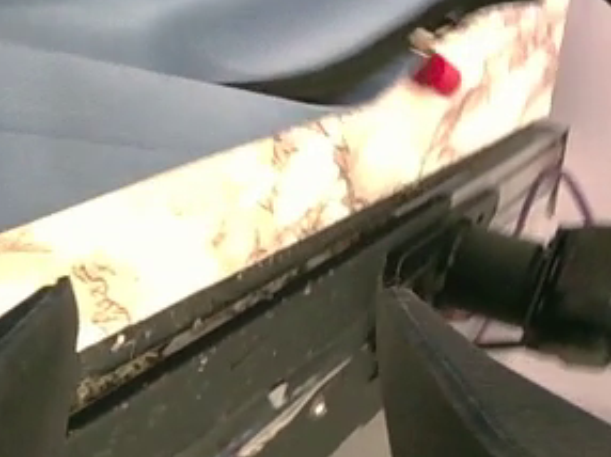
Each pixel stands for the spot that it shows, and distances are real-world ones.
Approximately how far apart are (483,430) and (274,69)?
0.446ft

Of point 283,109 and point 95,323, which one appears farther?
point 95,323

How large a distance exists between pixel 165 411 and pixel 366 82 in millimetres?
176

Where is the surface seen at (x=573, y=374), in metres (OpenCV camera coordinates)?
(0.269, 0.146, 0.859)

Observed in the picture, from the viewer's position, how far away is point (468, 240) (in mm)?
576

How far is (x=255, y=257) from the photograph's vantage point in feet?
1.201

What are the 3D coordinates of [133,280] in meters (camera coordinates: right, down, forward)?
(-0.061, 0.018, 0.293)

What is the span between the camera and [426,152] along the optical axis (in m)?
0.524

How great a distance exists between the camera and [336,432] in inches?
19.58

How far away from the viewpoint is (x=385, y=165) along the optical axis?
1.538ft

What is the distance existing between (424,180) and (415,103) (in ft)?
0.206

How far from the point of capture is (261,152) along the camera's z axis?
34.9 cm

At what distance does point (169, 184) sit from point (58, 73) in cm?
13.0

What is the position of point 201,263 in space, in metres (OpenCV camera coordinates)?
(-0.041, 0.014, 0.330)

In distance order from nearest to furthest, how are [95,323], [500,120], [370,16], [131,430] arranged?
[370,16] → [95,323] → [131,430] → [500,120]

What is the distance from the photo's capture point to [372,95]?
0.736 feet

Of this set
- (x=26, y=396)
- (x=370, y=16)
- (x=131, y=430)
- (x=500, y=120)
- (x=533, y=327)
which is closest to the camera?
(x=26, y=396)

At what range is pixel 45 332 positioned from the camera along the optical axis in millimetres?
124

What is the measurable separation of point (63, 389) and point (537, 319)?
44.1 centimetres

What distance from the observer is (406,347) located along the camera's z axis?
0.122 m

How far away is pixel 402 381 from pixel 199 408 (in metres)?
0.245

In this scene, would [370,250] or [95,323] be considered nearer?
[95,323]

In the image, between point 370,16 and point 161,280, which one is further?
point 161,280
